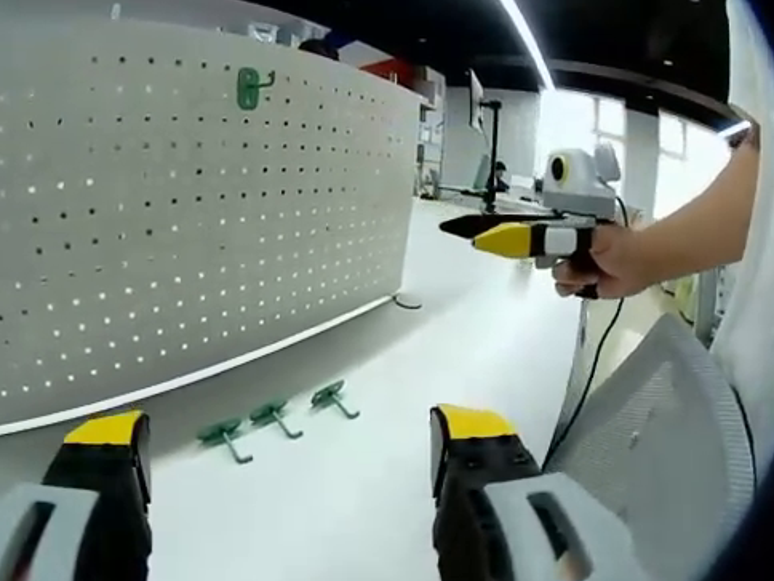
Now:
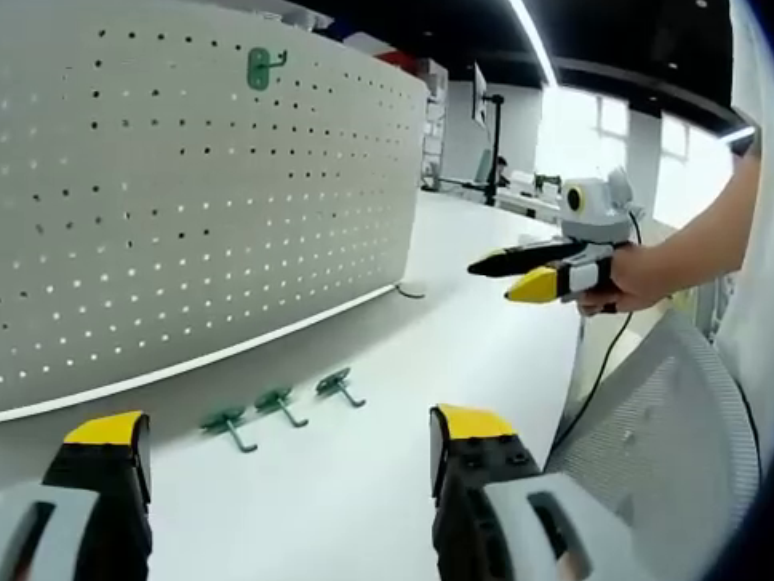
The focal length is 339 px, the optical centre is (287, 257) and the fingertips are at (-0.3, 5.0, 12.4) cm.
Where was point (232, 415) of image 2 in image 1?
[228, 427]
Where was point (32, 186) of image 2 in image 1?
[31, 209]
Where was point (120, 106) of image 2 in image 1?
[113, 130]
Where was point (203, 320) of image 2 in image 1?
[200, 336]
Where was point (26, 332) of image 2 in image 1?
[28, 348]
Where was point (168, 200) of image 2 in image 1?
[163, 220]
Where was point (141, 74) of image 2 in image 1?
[133, 98]
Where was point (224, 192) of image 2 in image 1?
[218, 211]
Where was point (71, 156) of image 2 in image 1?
[67, 179]
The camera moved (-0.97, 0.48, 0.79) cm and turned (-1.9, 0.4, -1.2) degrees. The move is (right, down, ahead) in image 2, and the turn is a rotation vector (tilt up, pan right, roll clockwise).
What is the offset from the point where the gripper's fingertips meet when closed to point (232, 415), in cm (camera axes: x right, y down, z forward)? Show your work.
Match in image 1: (228, 427)
Lens distortion: too large to triangulate
Depth ≈ 28.3 cm
Right of the camera ≈ -5.0 cm
Down from the camera ≈ 14.4 cm
Offset = (right, down, depth) − fingertips = (-5.0, 14.4, 28.3) − (-0.3, 5.0, 12.4) = (-4.7, 9.4, 15.9) cm
Would closing now pinch that exact spot? no
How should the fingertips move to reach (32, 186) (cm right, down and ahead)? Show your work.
Match in image 1: (31, 209)
Lens distortion: too large to triangulate
Depth ≈ 20.2 cm
Right of the camera ≈ -19.5 cm
Down from the camera ≈ -5.5 cm
Offset = (right, down, depth) − fingertips = (-19.5, -5.5, 20.2) − (-0.3, 5.0, 12.4) = (-19.2, -10.5, 7.8) cm
Would closing now pinch that exact spot? no
